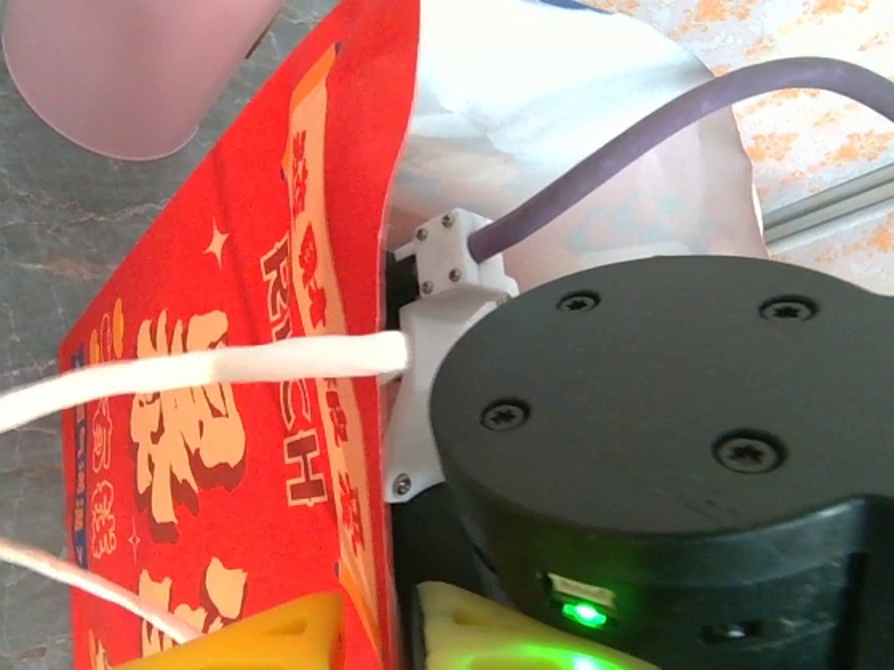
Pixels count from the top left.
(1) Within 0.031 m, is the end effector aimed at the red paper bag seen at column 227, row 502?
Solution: No.
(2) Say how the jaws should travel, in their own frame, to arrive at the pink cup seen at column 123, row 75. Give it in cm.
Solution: 12.0 cm left / 7.5 cm up / 24.9 cm forward.
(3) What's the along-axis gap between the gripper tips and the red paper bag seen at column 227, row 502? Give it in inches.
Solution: 2.1 in.
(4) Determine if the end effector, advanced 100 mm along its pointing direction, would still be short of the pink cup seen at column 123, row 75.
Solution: Yes.
